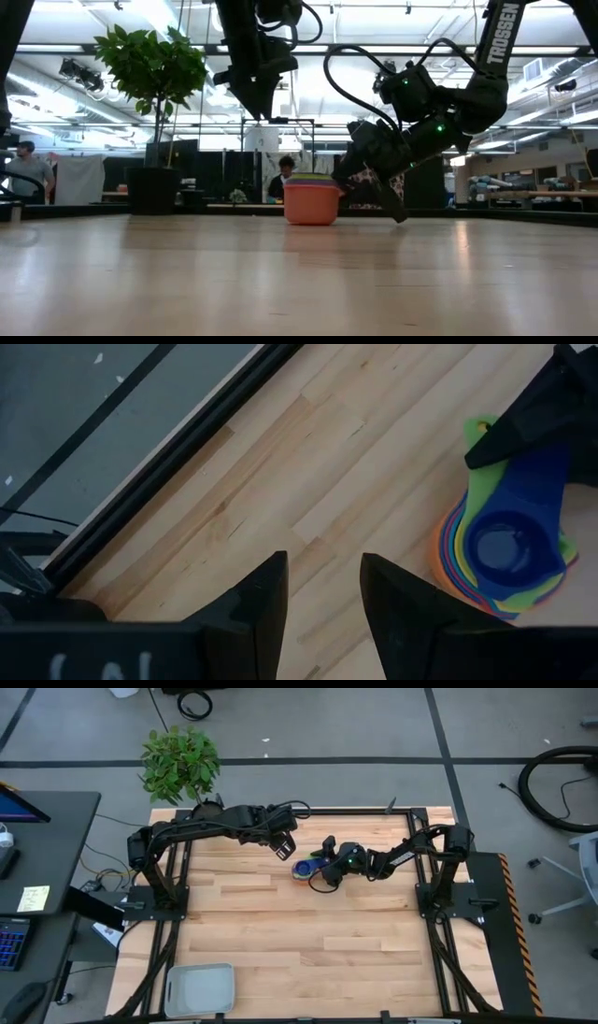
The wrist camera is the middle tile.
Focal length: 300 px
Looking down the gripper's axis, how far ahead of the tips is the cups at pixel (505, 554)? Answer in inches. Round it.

3 inches ahead.

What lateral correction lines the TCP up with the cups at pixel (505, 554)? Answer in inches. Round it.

Close to 5 inches to the right.

